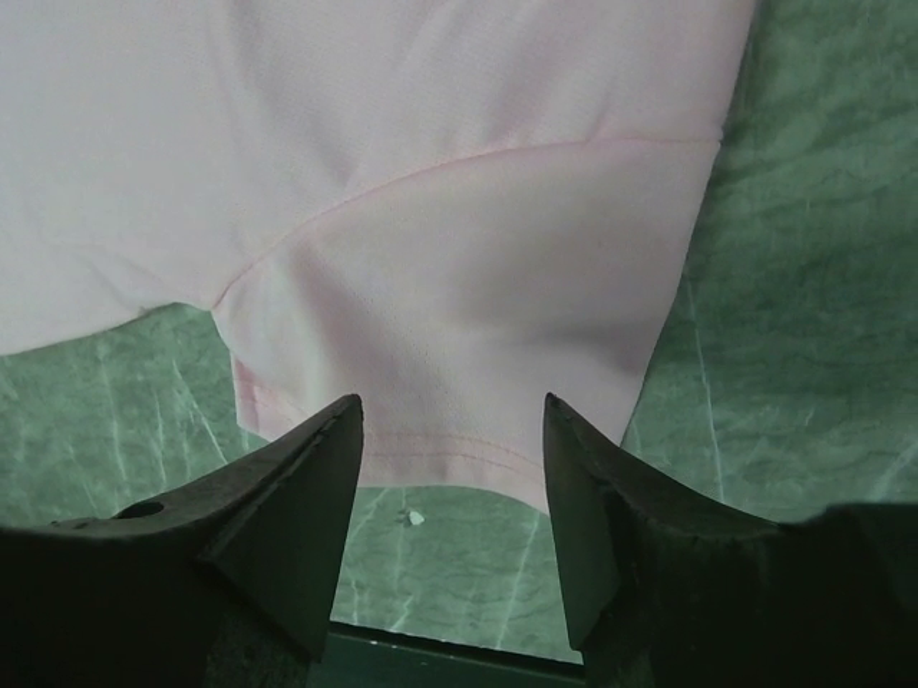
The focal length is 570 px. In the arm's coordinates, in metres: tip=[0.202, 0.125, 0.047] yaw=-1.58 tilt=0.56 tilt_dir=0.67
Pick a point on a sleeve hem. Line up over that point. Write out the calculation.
Sleeve hem: at (445, 460)
Where the gripper would land: (498, 350)
Offset right in the picture ≈ -0.020 m
Offset up in the picture ≈ -0.049 m
Picture right, in the arm's axes = (cos(yaw), sin(yaw)) = (cos(-1.58), sin(-1.58)) = (-0.009, -1.000)
Picture up, in the arm's axes = (-sin(yaw), cos(yaw)) = (1.000, -0.009)
Move = offset right × picture right + offset up × picture up = -0.020 × (-0.009, -1.000) + (-0.049) × (1.000, -0.009) = (-0.049, 0.020) m
New position = tip + move = (0.202, 0.125) + (-0.049, 0.020) = (0.153, 0.145) m
Distance to move = √((-0.049)² + 0.020²) = 0.053 m
Already lined up (within 0.02 m)? 0.053 ≥ 0.02, so no
